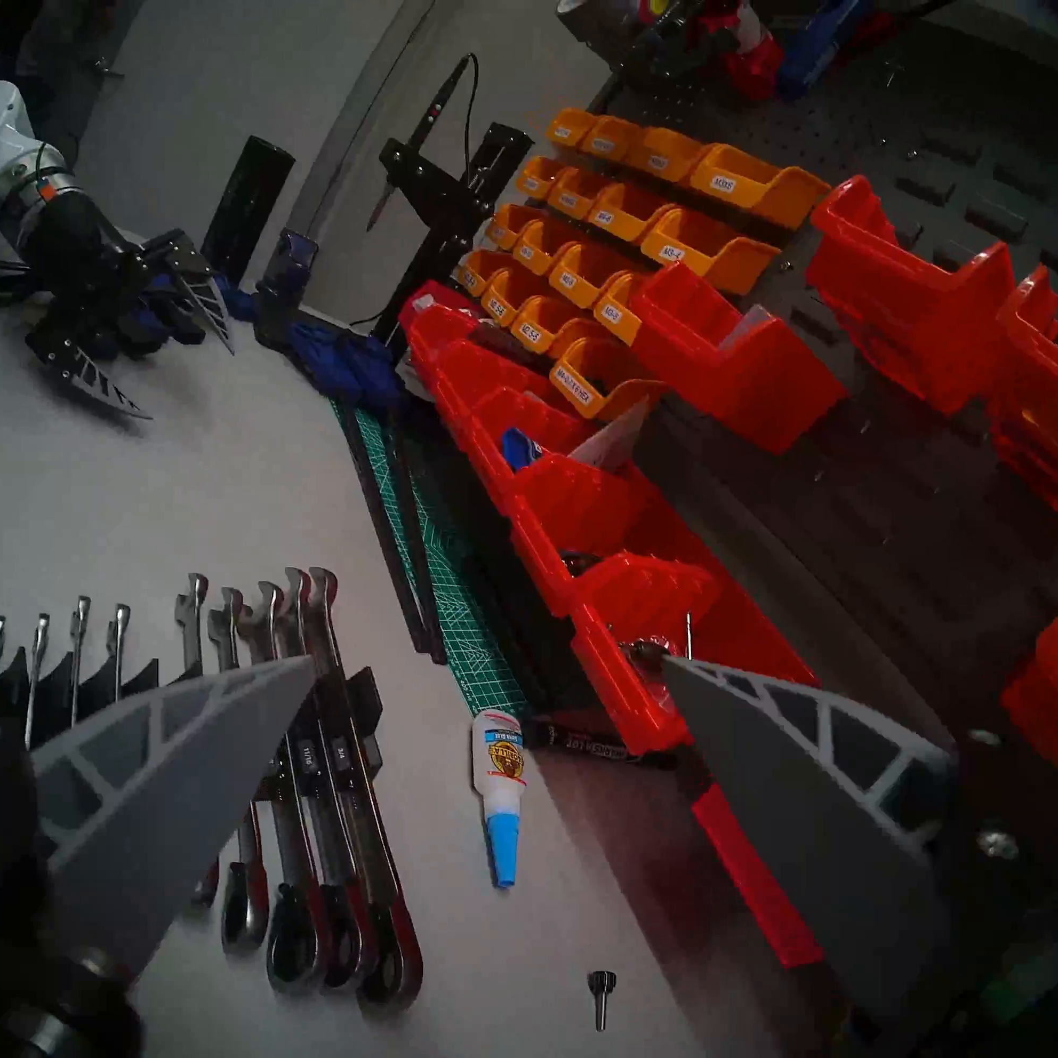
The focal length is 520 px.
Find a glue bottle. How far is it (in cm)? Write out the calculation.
Location: (498, 783)
Edge pixels: (495, 710), (503, 888)
Size in the image = sqrt((503 - 495)^2 + (888 - 710)^2) = 178 px
True size: about 10.7 cm
Depth = focal length * true size / size in the image = 520 * 10.7 / 178 = 31.3 cm
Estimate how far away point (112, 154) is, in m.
1.542
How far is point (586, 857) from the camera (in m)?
0.320
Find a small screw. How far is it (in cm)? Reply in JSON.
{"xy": [599, 995], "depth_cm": 24.2}
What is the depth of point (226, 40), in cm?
144.3
